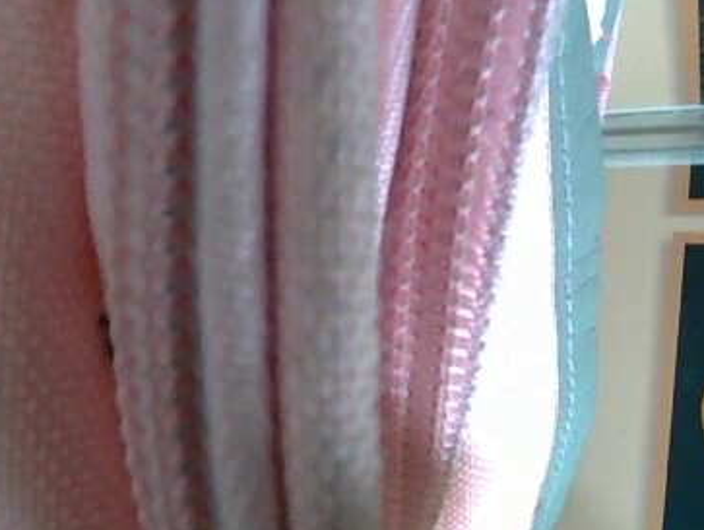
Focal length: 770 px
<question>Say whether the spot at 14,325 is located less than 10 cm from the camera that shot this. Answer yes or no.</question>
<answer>Yes</answer>
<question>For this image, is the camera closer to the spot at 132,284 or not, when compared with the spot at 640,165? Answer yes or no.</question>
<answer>Yes</answer>
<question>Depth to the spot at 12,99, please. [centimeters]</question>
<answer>6.5 cm</answer>
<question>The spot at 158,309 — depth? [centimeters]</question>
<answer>6.0 cm</answer>
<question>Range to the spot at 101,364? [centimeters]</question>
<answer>6.6 cm</answer>
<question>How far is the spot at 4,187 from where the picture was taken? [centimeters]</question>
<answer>6.5 cm</answer>
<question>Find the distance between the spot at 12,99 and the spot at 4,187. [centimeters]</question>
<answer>0.7 cm</answer>
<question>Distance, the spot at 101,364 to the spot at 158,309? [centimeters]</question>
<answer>1.1 cm</answer>
